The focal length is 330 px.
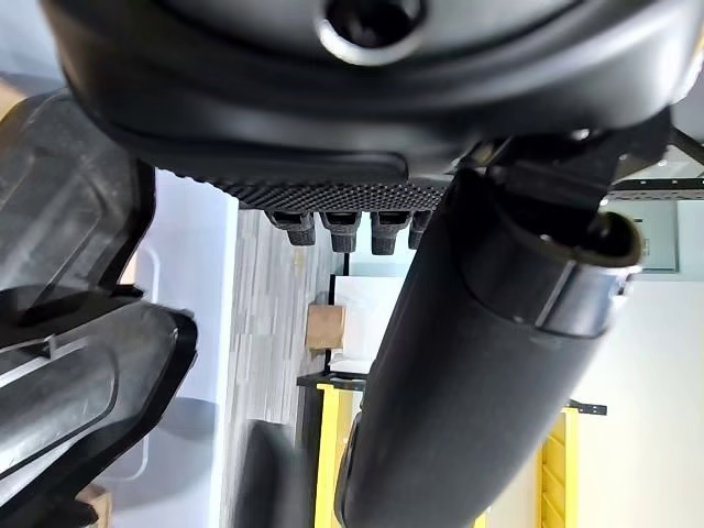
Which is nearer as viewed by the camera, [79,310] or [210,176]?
[210,176]

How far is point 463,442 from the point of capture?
7.0 centimetres

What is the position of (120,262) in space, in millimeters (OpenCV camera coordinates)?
(-237, -15, 315)

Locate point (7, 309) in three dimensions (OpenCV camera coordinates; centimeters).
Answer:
(-24.6, 2.1, 22.1)

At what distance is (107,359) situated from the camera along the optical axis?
266 millimetres

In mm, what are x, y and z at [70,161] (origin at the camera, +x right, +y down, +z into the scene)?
(-239, -93, 262)

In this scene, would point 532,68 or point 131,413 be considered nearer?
point 532,68

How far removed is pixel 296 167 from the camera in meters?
0.061

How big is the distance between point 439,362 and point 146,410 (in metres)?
0.341

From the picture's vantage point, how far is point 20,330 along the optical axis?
0.717ft

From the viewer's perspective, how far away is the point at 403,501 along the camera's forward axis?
0.081 meters

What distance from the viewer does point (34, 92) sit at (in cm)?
26.1

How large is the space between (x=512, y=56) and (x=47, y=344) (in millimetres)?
306

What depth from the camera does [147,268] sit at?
385 mm

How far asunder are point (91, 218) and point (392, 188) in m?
0.319

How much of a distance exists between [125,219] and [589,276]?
382 millimetres

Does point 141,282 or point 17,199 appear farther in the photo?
point 141,282

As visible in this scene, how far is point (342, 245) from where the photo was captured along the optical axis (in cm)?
17.8

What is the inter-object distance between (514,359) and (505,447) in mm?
23

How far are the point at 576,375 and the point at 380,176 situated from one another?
51 millimetres

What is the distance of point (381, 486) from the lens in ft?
0.268

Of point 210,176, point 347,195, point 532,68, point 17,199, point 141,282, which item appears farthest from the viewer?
point 141,282

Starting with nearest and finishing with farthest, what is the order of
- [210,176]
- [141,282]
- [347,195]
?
[210,176]
[347,195]
[141,282]
